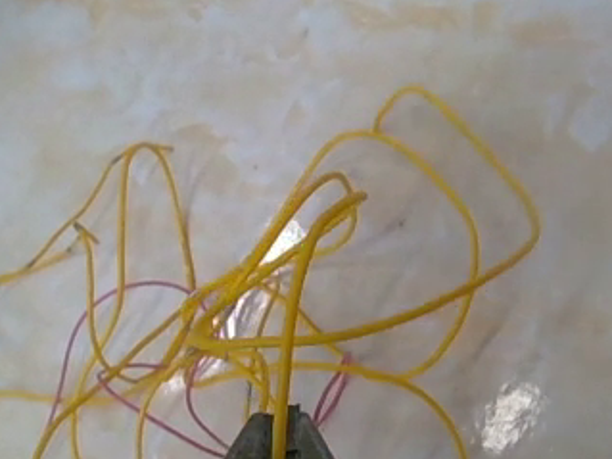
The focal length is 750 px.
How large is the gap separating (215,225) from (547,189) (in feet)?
0.352

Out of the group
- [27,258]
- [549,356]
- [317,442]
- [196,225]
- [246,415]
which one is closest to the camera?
[317,442]

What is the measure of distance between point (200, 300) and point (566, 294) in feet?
0.381

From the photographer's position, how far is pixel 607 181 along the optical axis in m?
0.217

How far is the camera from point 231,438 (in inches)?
9.23

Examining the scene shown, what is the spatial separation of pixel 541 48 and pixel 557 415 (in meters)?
0.109

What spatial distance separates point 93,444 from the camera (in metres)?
0.251

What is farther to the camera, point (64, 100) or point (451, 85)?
point (64, 100)

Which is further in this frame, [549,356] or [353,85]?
[353,85]

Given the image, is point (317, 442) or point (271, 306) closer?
point (317, 442)

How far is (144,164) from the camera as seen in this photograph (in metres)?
0.274

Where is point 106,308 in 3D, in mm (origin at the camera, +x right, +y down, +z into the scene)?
(-70, 28, 264)

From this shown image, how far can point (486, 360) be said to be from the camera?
214mm

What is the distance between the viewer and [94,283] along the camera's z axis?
268 millimetres

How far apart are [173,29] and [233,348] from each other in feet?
0.399

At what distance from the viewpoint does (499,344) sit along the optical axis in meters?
0.214

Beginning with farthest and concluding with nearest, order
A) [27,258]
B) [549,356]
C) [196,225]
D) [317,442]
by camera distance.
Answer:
1. [27,258]
2. [196,225]
3. [549,356]
4. [317,442]

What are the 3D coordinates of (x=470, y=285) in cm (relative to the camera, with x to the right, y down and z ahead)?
(4.9, 1.7, 22.2)

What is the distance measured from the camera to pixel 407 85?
0.246m

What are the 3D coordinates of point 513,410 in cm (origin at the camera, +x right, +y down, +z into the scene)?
(5.9, 5.1, 20.8)

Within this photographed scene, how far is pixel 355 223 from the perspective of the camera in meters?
0.240

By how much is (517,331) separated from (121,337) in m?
0.132
